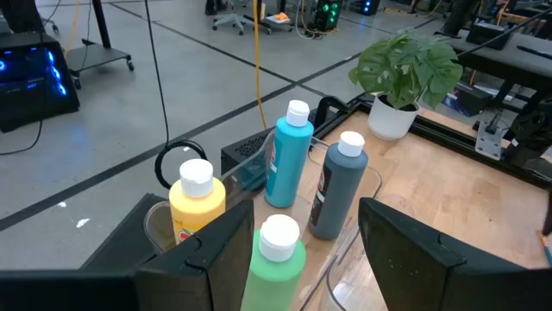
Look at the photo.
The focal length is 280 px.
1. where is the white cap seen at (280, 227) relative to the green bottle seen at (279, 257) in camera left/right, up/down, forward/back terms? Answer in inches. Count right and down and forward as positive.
[+0.0, -0.9, +0.0]
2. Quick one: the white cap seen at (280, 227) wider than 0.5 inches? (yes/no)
yes
